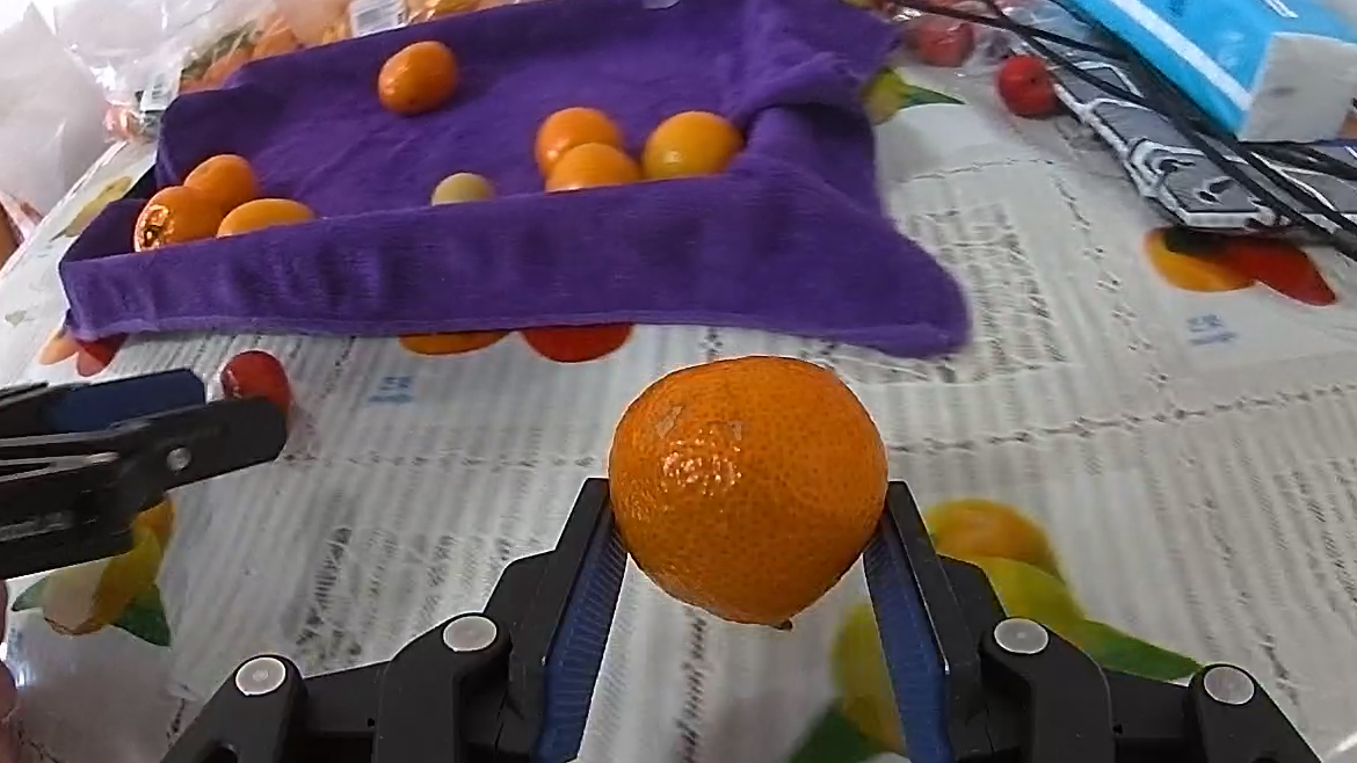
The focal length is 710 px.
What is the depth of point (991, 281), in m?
0.208
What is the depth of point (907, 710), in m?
0.078
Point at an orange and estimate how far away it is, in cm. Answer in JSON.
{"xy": [747, 473], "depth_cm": 9.3}
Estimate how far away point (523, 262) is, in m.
0.199
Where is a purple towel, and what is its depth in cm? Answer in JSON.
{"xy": [786, 238], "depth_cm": 18.9}
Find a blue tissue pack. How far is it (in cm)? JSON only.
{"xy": [1243, 40], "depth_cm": 21.5}
